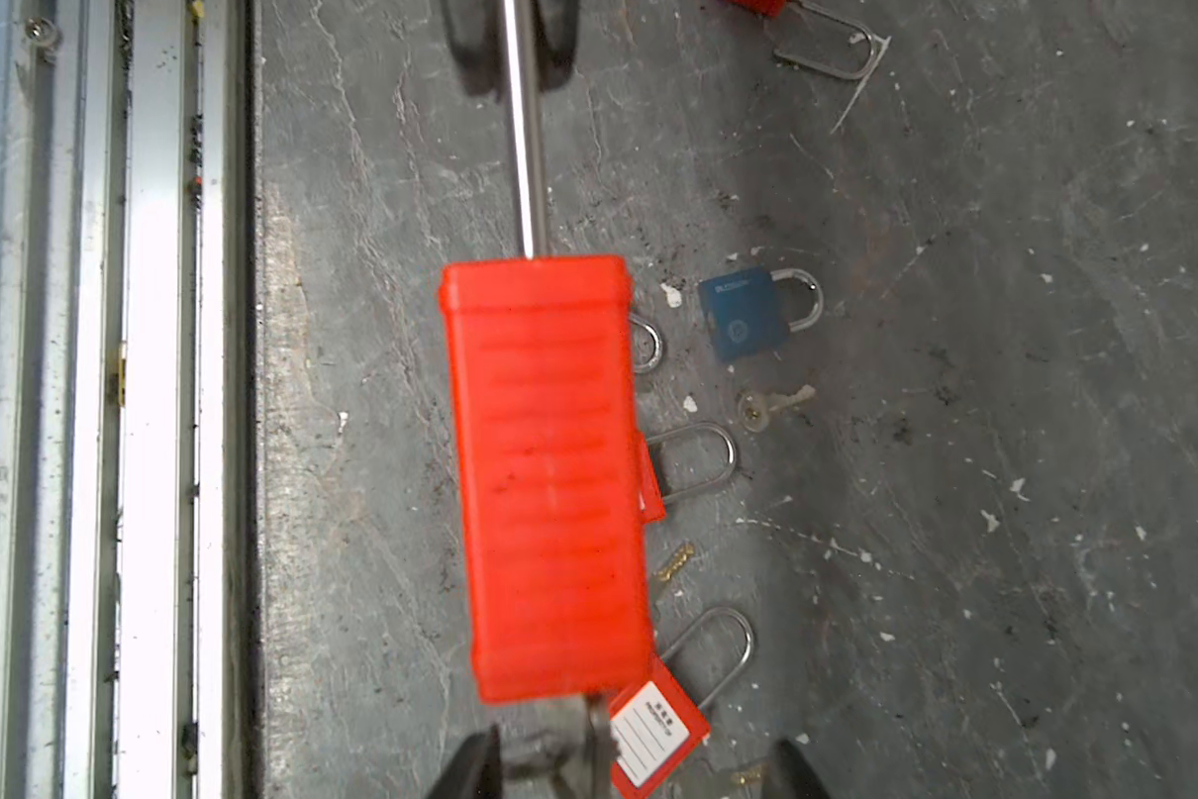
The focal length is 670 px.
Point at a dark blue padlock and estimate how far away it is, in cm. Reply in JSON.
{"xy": [743, 313], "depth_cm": 32.6}
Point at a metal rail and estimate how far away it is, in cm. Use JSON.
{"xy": [154, 409], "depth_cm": 29.0}
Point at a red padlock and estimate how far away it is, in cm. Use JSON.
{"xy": [545, 472], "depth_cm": 7.1}
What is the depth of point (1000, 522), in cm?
34.8
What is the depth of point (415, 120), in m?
0.33
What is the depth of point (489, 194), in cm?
32.8
